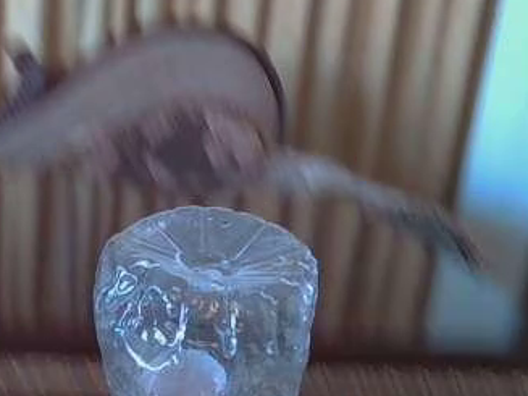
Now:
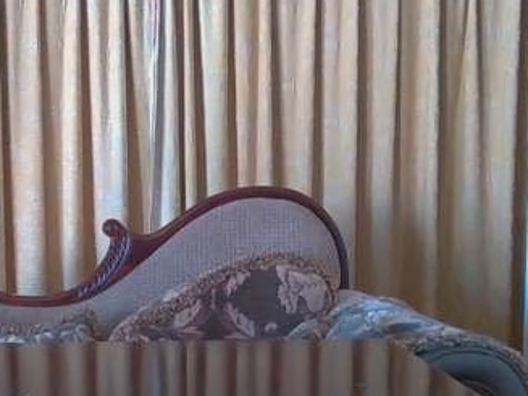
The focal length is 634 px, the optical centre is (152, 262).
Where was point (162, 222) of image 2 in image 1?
[83, 56]
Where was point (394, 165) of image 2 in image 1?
[349, 18]
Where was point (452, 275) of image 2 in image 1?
[391, 149]
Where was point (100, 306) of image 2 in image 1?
[4, 147]
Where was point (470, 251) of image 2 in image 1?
[413, 124]
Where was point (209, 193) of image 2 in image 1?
[140, 26]
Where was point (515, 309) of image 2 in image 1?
[448, 190]
